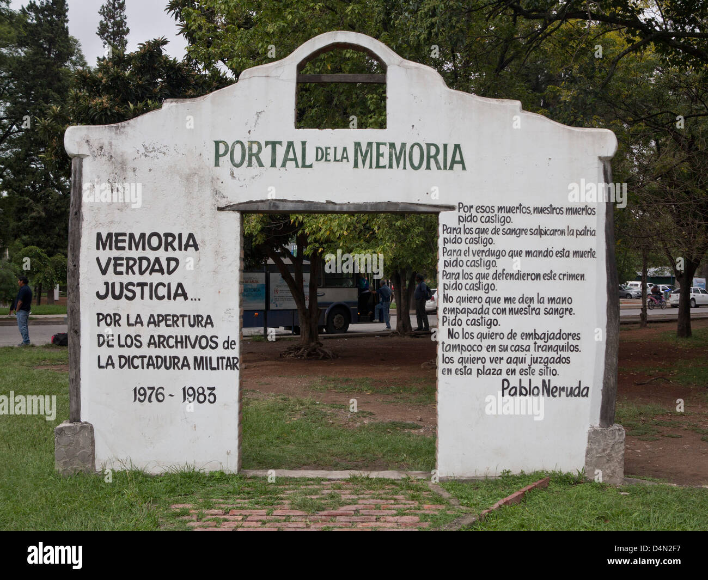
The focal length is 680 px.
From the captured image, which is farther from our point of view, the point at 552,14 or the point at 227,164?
the point at 552,14

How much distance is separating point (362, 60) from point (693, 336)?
598 inches

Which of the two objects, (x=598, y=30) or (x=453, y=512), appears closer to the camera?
(x=453, y=512)

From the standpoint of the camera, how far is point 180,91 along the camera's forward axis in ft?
51.0

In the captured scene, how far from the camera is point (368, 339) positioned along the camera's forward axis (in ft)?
74.3

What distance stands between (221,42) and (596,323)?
11.7 meters

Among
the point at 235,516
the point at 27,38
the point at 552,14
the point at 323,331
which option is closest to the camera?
the point at 235,516

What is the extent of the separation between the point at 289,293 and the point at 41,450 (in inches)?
606

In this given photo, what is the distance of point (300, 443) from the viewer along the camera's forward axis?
26.2 ft

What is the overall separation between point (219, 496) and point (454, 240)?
121 inches

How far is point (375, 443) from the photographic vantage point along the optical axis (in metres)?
7.96

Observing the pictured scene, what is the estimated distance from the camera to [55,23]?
36156mm

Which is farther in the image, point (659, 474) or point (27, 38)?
point (27, 38)

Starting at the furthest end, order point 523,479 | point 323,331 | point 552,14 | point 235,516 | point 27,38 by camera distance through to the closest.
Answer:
point 27,38
point 323,331
point 552,14
point 523,479
point 235,516

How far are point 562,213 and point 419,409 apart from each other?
492 cm

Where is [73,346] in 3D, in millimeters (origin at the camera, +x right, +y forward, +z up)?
(-2601, 6273, -525)

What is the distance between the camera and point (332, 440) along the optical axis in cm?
815

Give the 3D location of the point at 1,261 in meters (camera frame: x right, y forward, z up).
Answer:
(-15.69, 30.17, 1.26)

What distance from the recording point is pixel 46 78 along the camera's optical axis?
3403 cm

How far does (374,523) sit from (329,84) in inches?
399

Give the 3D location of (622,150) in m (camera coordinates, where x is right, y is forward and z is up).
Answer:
(5.56, 14.02, 2.90)

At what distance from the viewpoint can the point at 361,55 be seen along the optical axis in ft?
39.7

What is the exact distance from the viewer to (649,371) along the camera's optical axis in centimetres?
1427
